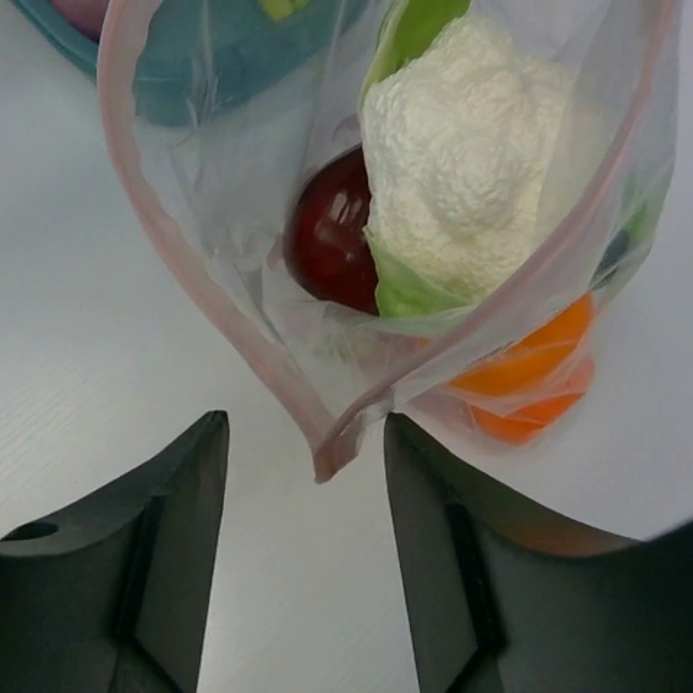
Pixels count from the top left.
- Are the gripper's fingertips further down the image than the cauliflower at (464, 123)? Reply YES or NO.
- YES
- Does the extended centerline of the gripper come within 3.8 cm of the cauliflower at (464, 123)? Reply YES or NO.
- NO
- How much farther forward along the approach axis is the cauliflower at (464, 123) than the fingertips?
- 9.1 cm
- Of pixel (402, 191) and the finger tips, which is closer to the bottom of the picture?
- the finger tips
